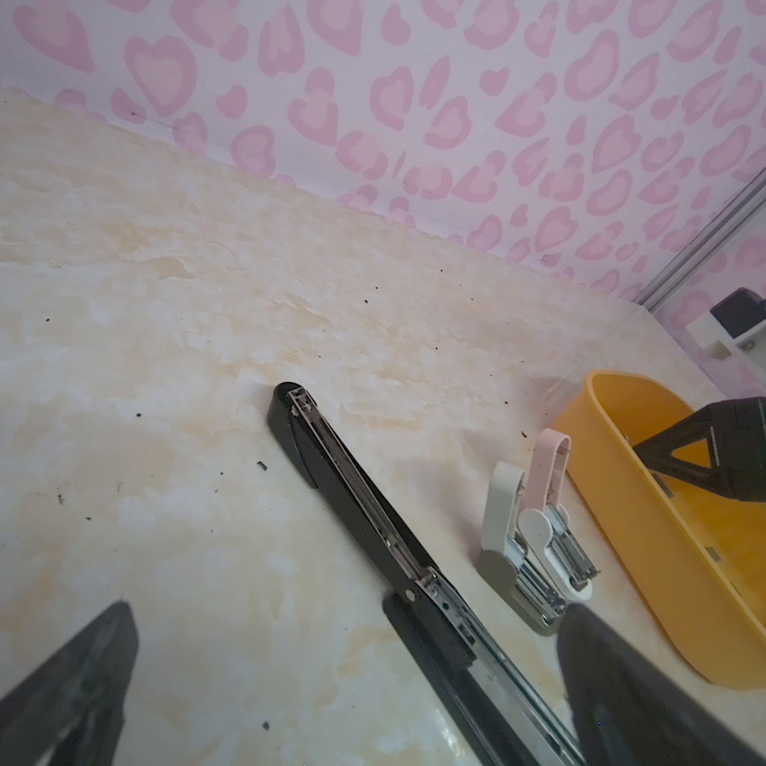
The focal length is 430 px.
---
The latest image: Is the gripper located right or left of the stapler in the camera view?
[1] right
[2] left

[2]

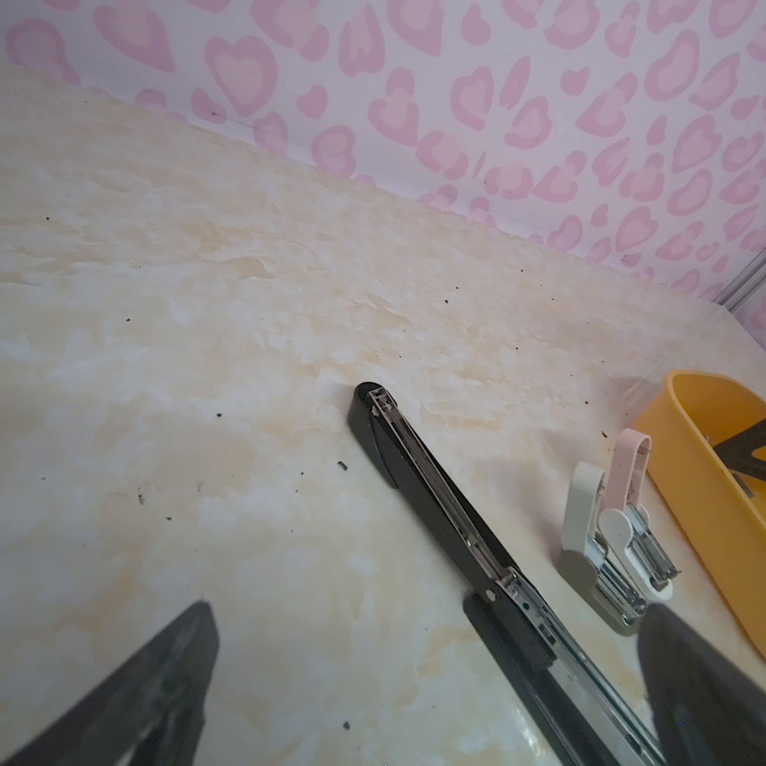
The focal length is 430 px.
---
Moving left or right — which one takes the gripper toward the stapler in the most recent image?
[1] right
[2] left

[1]

